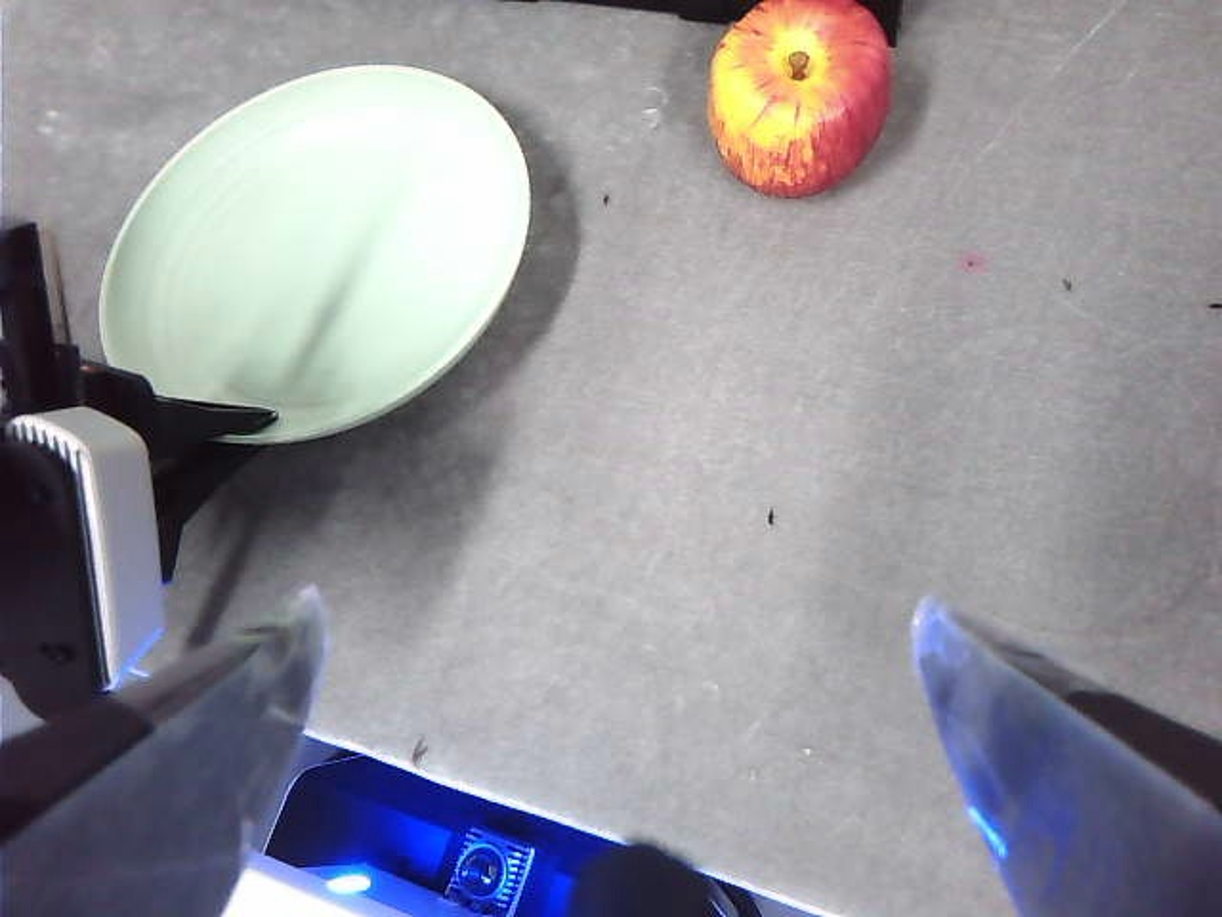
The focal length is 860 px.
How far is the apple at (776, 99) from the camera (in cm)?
32.2
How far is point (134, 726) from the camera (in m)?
0.088
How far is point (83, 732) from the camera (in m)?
0.087
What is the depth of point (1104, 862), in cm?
8.9
